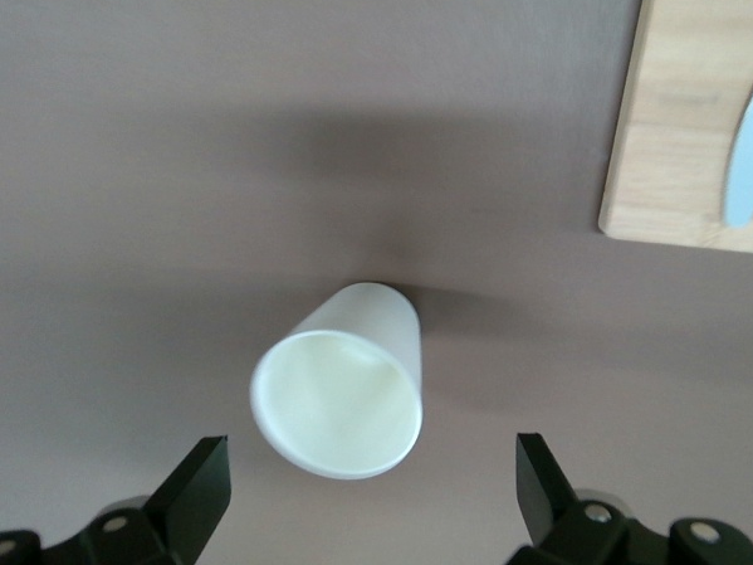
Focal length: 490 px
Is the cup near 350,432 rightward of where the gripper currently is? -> no
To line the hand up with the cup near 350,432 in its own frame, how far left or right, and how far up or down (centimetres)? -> 1.5 centimetres to the left, 2.8 centimetres down
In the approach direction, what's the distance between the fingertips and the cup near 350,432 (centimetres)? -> 6.5 centimetres
